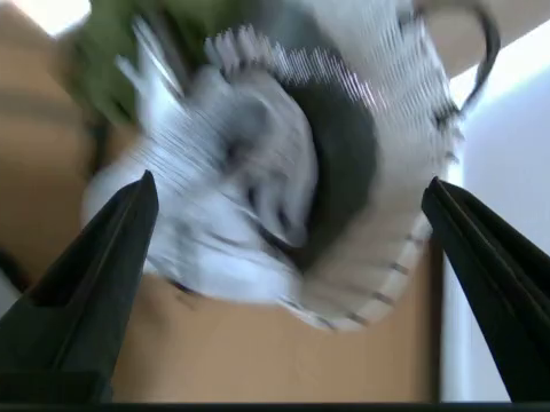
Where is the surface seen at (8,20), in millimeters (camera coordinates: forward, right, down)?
(672, -503, -352)

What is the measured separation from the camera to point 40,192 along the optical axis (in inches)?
25.53

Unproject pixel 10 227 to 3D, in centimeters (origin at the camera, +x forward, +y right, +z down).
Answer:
(62.6, -46.2, 3.7)

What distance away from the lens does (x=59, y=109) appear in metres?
0.677

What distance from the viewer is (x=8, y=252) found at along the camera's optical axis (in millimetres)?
618

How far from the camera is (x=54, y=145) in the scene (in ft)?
2.187

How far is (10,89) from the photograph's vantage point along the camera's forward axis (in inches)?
25.83

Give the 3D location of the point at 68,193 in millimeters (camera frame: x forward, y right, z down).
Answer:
(663, -380, -22)

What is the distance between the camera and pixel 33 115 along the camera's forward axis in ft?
2.175

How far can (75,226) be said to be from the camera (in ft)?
2.160

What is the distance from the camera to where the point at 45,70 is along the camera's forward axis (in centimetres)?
68.0

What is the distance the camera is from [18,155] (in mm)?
645
